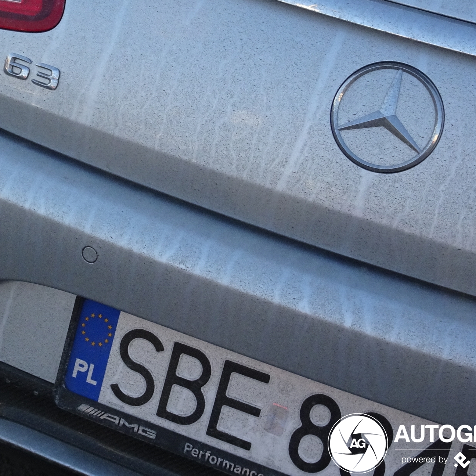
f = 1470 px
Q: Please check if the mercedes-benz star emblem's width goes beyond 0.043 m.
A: yes
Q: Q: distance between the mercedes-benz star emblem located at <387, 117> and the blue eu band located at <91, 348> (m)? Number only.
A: 0.34
